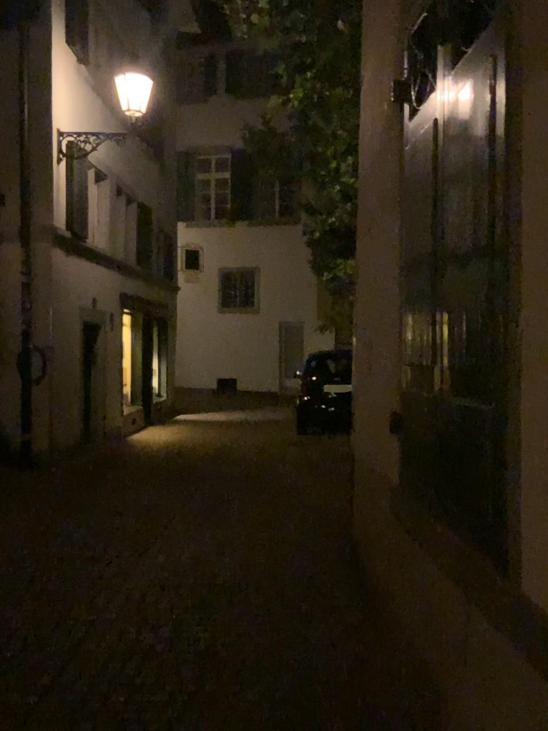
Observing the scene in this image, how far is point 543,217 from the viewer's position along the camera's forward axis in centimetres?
210

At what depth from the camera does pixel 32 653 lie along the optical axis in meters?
4.21

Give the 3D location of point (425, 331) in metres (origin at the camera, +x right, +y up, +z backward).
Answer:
(0.60, 0.13, -3.31)

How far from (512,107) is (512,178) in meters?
0.20

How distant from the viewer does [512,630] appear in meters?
2.27

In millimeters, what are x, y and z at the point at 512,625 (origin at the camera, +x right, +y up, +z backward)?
(645, -706, -2270)

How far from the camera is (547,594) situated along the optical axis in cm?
208

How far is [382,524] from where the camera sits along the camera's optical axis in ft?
14.6

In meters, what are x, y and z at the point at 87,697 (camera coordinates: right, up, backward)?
(-0.82, -1.46, -3.72)

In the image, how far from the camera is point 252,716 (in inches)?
137

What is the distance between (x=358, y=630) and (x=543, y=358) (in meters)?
2.77

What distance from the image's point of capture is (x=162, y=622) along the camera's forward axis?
4.70 metres

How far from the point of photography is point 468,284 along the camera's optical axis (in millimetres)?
2715

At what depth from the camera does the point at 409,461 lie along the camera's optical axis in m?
3.53
